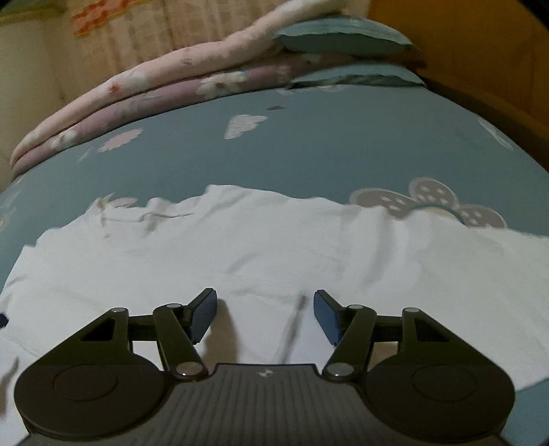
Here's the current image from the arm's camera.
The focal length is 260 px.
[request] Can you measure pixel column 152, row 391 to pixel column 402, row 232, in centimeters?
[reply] Around 20cm.
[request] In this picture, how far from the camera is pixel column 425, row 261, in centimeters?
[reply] Around 16cm.
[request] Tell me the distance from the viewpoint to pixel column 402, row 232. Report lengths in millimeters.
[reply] Around 184mm.
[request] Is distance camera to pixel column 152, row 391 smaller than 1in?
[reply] No.
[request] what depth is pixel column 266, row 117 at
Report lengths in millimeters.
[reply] Around 447mm.
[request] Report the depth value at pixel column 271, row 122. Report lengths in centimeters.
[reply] Around 42cm.
